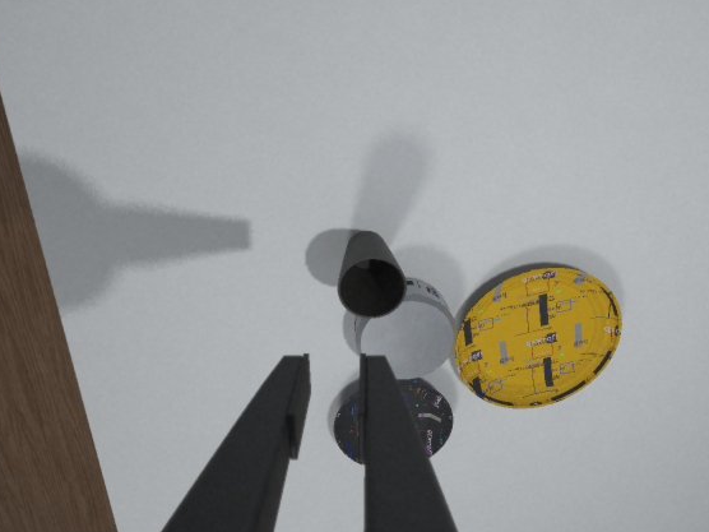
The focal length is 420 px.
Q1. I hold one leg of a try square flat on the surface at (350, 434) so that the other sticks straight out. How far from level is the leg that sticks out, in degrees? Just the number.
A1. 52

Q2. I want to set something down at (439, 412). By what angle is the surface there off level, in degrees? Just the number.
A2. 39

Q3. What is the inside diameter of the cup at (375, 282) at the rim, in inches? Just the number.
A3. 1.7

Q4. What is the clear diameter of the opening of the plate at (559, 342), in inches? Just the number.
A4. 5.8

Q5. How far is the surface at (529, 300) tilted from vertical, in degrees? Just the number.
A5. 90

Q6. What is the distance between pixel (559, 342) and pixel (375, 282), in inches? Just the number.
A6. 7.7

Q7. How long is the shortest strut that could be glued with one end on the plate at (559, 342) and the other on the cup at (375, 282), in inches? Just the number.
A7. 3.3

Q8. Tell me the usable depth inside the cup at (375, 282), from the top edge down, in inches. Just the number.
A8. 2.5

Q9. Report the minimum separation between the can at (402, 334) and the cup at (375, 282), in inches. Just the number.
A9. 0.5

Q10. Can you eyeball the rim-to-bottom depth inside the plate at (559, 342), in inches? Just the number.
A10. 0.5

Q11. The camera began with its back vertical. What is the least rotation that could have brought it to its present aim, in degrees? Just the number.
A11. 65

